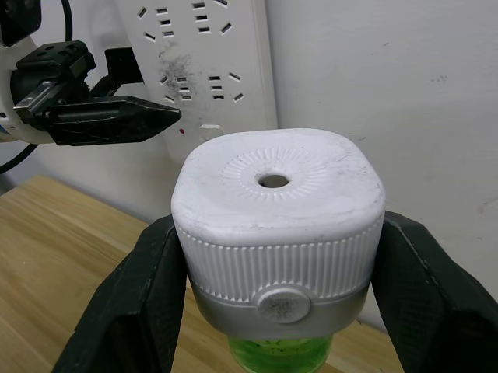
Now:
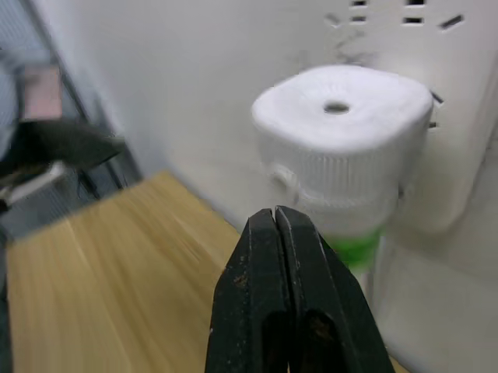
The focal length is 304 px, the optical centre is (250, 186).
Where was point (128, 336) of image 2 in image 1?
[31, 330]
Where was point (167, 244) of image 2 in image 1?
[57, 241]
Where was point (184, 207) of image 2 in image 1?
[68, 204]
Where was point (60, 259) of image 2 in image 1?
out of view
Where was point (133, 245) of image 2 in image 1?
[18, 251]
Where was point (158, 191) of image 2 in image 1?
[36, 195]
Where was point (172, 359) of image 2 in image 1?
hidden
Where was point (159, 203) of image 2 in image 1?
[40, 207]
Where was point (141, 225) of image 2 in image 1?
[23, 231]
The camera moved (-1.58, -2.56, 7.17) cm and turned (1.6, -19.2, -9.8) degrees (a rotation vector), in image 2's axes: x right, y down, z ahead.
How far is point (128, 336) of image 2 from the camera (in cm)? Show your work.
Match in image 1: (31, 330)
Lens distortion: too large to triangulate
Depth by eye ≈ 32.3 cm
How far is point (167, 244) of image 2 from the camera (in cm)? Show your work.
Match in image 1: (57, 241)
Lens distortion: small
With the camera's turn undone = (57, 241) rotated by (-1.6, 19.2, 9.8) degrees = (172, 220)
Disparity in y = 220 - 244 = -24 px
Pixels from centre = 220 - 186 = 34 px
Depth = (focal length * move down - pixels from centre * move ahead) / disparity = (304 * (-2.56) - 34 * 7.17) / (-24) = (-778.24 - 243.78) / (-24) = -1022.02 / (-24) = 42.6 cm
